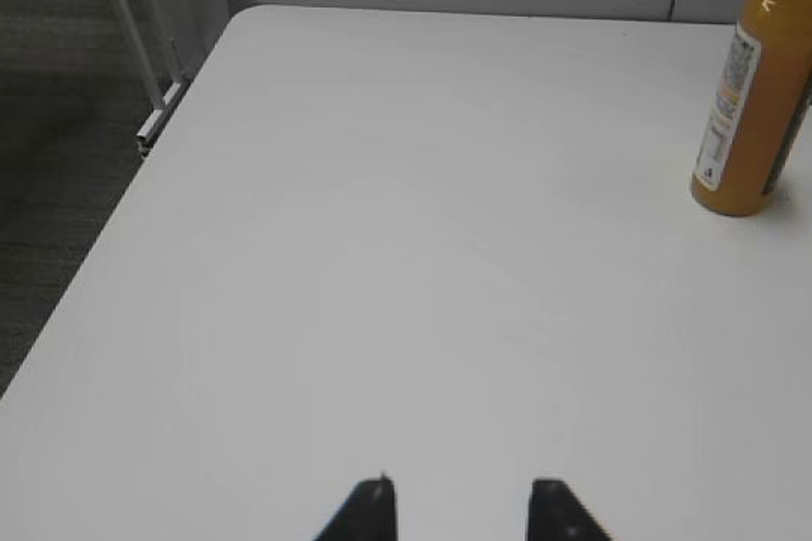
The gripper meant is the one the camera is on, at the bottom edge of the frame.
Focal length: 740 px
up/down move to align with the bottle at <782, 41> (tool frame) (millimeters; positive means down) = -83
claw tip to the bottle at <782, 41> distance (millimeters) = 391
